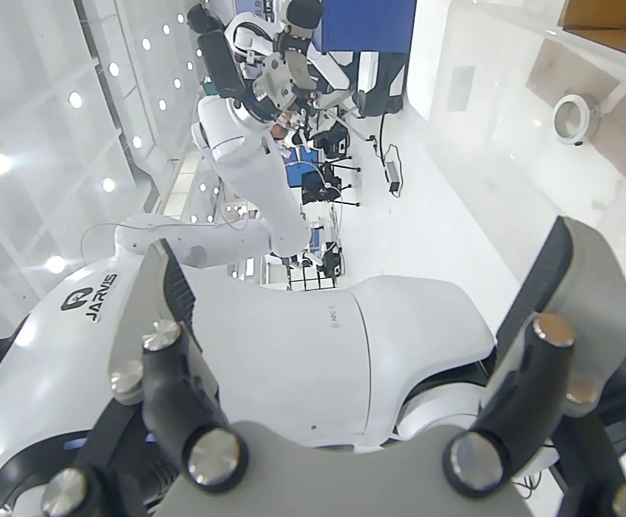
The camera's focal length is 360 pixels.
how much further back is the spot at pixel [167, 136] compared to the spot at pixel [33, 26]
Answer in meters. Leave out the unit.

2.75

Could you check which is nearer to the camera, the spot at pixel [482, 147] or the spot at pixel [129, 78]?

spot at pixel [482, 147]

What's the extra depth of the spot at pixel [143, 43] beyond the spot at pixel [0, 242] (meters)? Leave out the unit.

2.03

